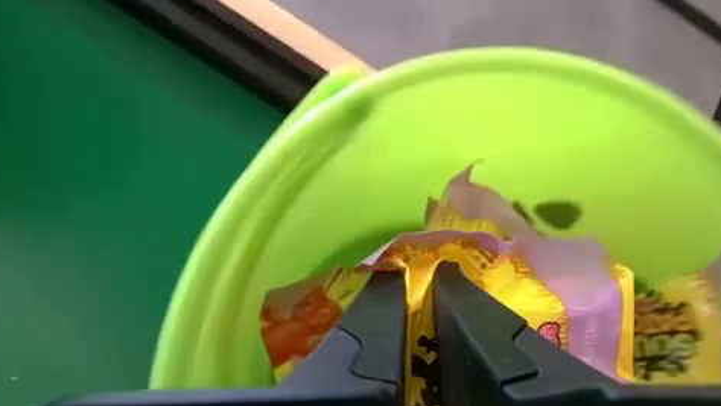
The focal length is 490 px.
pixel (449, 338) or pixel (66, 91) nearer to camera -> Pixel (449, 338).
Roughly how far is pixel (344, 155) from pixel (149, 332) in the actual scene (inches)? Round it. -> Approx. 5 inches.
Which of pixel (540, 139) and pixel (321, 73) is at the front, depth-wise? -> Pixel (540, 139).
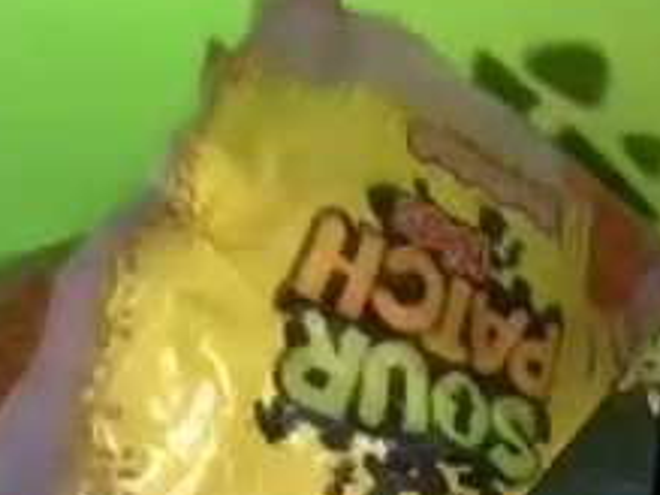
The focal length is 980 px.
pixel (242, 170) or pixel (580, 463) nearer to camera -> Pixel (580, 463).
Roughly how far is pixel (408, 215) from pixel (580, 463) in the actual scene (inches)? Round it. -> Approx. 2 inches.
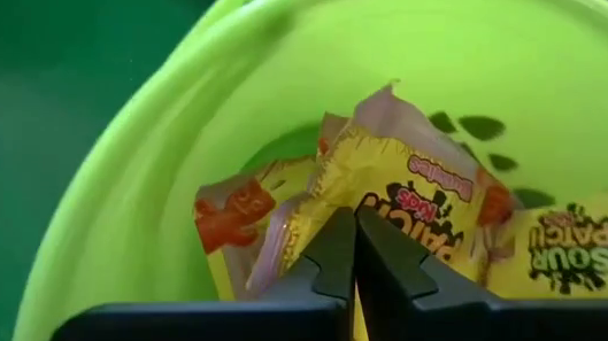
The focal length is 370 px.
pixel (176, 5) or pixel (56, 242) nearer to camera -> Pixel (56, 242).
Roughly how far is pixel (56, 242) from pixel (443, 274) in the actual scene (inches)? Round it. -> Approx. 3 inches.
